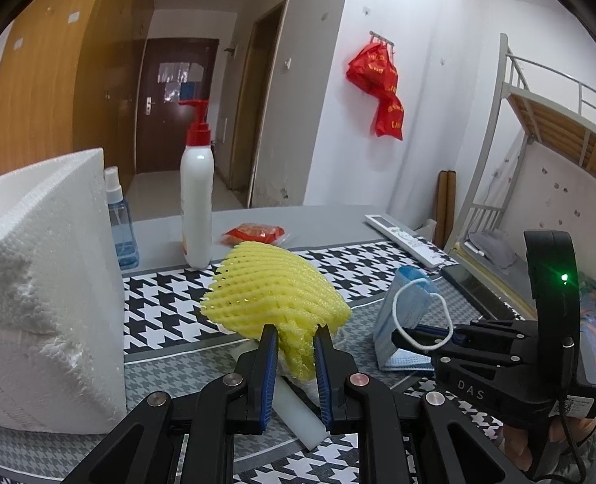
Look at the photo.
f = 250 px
Q: What is the range offset of pixel 169,384 behind pixel 83,199?
a) 1.3 cm
b) 2.2 cm
c) 3.9 cm
A: c)
Q: Check if pixel 233,136 is closer to camera than pixel 178,227.
a) Yes
b) No
A: b)
Q: Say whether pixel 250,114 sits closer to the lens than pixel 200,134 does.
a) No
b) Yes
A: a)
Q: Tell me if pixel 259,101 is nearer to the camera than 100 cm.
a) Yes
b) No
A: b)
Q: Could you work out the distance between pixel 83,199 and pixel 178,227?
a) 43.0 cm
b) 26.4 cm
c) 69.9 cm
d) 16.3 cm
A: b)
